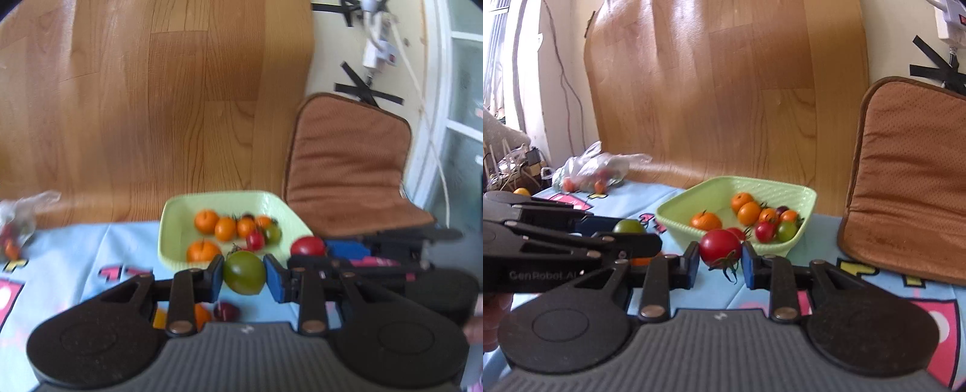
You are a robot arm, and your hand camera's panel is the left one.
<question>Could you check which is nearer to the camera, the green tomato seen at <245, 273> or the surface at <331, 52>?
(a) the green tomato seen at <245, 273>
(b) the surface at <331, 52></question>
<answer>(a) the green tomato seen at <245, 273></answer>
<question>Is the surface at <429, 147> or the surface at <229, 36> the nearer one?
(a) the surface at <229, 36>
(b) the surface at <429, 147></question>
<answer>(a) the surface at <229, 36></answer>
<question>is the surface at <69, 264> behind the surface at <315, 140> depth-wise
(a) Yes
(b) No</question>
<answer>(b) No</answer>
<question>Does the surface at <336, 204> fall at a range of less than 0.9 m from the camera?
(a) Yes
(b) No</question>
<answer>(a) Yes</answer>
